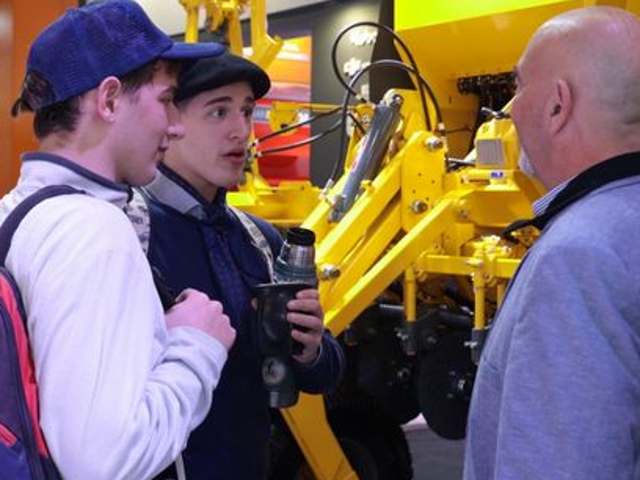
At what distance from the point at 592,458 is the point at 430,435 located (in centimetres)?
595

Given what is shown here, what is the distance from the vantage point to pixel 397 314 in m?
4.76

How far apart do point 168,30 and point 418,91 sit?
7.57m

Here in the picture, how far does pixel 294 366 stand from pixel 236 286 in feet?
0.61

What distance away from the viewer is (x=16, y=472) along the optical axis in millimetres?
1335

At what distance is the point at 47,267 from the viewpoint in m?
1.40

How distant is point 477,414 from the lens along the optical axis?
1519mm

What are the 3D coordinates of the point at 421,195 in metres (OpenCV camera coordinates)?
(0.38, -0.17, 4.40)

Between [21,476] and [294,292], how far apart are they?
790 millimetres

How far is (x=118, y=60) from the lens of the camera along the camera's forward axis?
1.58 m

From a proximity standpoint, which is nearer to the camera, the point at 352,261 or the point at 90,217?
the point at 90,217

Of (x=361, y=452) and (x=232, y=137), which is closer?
(x=232, y=137)

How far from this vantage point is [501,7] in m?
5.19

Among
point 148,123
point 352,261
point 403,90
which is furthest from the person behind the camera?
point 403,90

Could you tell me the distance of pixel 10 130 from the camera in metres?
15.5

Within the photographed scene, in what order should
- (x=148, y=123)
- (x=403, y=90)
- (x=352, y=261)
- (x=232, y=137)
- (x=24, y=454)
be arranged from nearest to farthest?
1. (x=24, y=454)
2. (x=148, y=123)
3. (x=232, y=137)
4. (x=352, y=261)
5. (x=403, y=90)

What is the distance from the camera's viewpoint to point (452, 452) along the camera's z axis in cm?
670

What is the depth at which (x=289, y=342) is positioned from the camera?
206cm

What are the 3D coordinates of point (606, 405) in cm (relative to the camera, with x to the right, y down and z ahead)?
(33, 19, 134)

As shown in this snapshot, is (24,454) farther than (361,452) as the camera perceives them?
No

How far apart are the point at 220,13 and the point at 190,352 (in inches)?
193

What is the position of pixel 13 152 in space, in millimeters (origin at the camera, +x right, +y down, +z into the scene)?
(-4009, -1139, 15450)

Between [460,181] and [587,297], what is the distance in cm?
310
